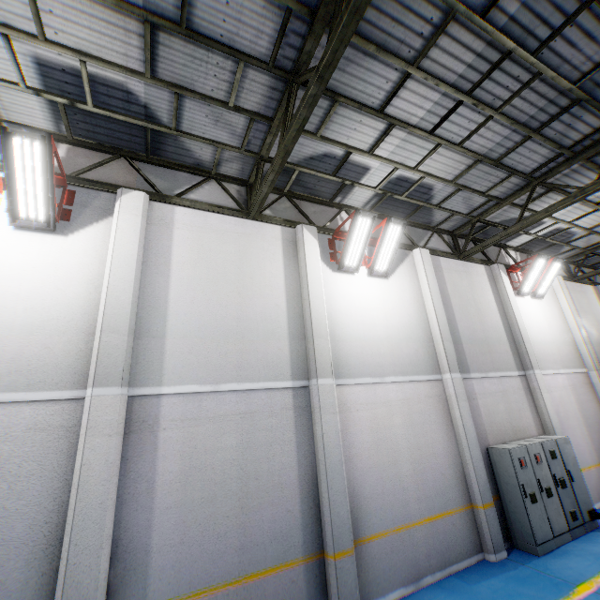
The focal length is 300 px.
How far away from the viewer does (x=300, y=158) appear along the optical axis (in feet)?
23.6

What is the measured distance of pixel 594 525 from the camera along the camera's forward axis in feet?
25.9

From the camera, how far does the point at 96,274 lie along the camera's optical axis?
549cm

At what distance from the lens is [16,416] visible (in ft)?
14.4

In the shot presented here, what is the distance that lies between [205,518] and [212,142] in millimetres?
7184

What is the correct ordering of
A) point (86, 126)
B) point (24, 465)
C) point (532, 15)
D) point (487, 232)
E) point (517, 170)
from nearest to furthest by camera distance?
point (24, 465) < point (532, 15) < point (86, 126) < point (517, 170) < point (487, 232)

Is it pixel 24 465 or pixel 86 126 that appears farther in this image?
pixel 86 126

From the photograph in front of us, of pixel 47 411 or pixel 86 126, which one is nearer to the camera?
pixel 47 411

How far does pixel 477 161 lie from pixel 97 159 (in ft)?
29.3

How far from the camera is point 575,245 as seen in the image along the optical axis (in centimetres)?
1287

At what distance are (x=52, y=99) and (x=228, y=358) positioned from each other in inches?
223

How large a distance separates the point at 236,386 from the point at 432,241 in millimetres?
8211

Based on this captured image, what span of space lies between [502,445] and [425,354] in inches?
121

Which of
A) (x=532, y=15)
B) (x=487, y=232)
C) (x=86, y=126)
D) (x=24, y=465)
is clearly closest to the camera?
(x=24, y=465)

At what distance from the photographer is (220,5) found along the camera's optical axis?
439cm

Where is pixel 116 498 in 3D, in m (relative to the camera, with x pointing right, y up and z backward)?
(-2.78, -3.01, -4.55)

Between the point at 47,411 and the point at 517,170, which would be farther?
the point at 517,170

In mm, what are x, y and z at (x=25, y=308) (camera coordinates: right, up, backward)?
(-4456, -145, -4875)

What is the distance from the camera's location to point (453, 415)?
7.86 m

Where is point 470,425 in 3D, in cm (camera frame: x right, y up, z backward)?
(441, -324, -778)

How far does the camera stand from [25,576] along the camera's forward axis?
3.91 m

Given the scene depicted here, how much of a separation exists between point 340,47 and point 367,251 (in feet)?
17.4

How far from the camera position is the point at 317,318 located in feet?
22.7
